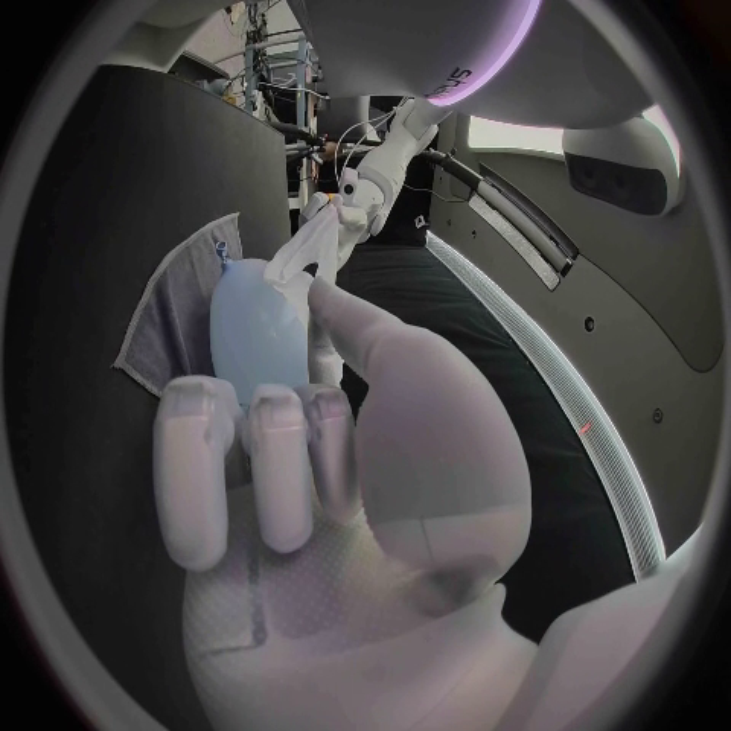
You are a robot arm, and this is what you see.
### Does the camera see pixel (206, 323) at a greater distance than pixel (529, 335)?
no

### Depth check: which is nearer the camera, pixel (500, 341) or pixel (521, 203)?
pixel (521, 203)

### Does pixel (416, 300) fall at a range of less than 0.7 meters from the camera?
no

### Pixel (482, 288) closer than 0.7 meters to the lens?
no

